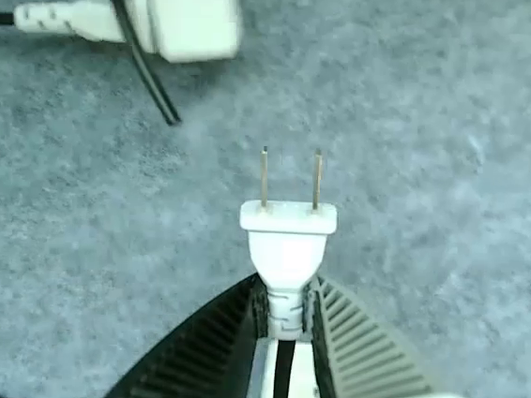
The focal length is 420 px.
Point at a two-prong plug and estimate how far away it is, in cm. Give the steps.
Position in the image: (289, 229)
Opposite edges: (249, 244), (325, 244)
Size in the image = 325 − 249 = 76 px
Actual size ≈ 2.0 cm
Depth = focal length × actual size ÷ size in the image = 420 × 2.0 ÷ 76 = 11.1 cm
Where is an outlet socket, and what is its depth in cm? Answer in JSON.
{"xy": [189, 28], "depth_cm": 10.8}
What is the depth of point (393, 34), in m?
0.138
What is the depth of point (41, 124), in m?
0.152
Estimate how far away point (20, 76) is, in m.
0.146
